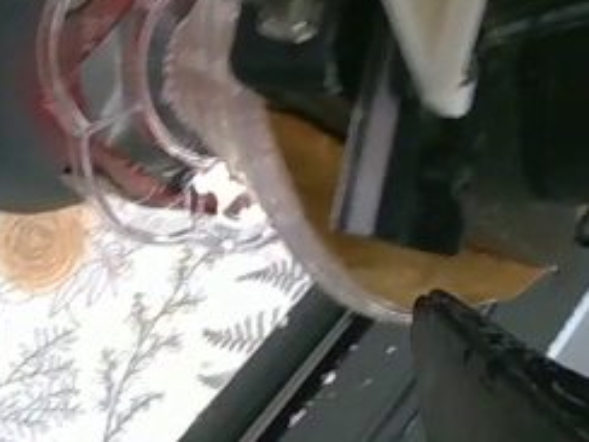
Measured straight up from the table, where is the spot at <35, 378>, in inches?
Approximately 0.0 inches
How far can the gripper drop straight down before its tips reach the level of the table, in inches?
Approximately 8.5 inches
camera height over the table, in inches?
Approximately 13.2 inches
